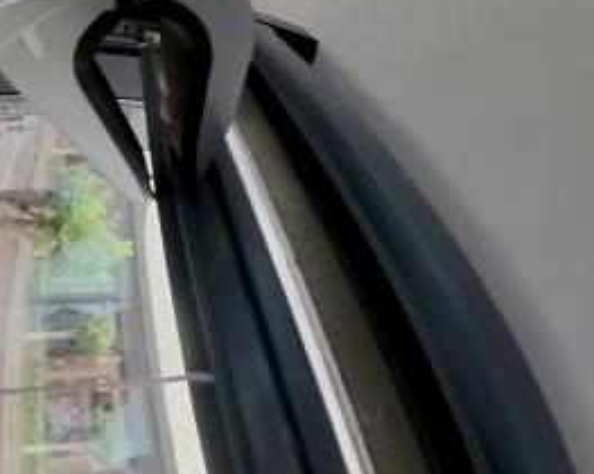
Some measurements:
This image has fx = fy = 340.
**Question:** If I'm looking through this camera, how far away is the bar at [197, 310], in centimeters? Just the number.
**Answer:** 11.7

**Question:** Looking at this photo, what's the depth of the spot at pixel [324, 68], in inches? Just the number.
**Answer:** 17.2

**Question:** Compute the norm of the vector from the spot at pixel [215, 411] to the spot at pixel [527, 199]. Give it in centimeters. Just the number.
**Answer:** 22.8

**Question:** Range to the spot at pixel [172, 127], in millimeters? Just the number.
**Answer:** 167

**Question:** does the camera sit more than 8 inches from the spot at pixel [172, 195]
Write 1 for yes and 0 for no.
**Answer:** 0

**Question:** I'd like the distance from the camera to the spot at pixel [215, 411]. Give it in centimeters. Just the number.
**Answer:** 9.5

